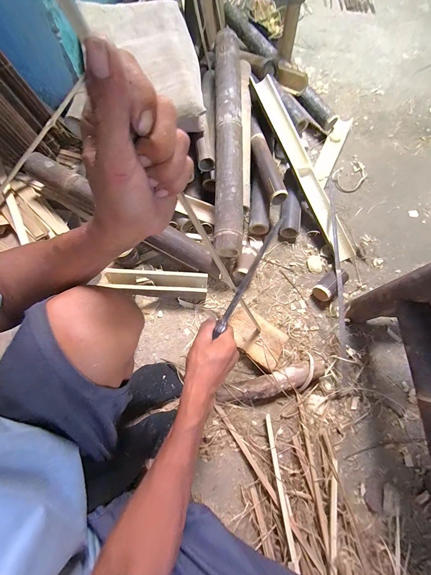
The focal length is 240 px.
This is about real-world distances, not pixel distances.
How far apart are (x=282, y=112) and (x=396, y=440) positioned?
41.60 inches

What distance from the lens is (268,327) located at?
676mm

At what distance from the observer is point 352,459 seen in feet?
1.986

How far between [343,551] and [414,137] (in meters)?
1.388

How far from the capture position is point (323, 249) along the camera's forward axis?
0.806 meters

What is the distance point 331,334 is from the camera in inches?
26.96

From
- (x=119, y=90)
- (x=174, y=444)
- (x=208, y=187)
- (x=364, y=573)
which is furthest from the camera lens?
(x=208, y=187)

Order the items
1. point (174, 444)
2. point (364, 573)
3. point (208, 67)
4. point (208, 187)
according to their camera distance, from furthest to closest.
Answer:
point (208, 67), point (208, 187), point (364, 573), point (174, 444)

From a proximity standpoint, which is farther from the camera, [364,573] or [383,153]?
[383,153]

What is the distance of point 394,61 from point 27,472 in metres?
1.875

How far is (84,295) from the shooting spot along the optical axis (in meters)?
0.245

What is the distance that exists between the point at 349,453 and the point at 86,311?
71.9 centimetres

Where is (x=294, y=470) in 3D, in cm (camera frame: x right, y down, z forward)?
(19.2, 44.6, 58.5)

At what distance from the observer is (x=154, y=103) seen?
0.159 metres

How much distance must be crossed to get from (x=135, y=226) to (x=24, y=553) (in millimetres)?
264

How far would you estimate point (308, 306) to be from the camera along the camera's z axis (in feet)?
2.439

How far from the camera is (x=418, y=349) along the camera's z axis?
474 millimetres

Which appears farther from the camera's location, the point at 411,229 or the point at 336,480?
the point at 411,229

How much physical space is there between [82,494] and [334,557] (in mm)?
528

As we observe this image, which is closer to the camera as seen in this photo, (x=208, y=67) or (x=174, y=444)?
(x=174, y=444)

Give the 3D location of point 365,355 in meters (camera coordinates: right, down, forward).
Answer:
(0.422, 0.192, 0.676)

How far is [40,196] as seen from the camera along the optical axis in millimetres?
762

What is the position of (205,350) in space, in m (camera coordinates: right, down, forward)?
(-0.016, 0.097, 0.371)
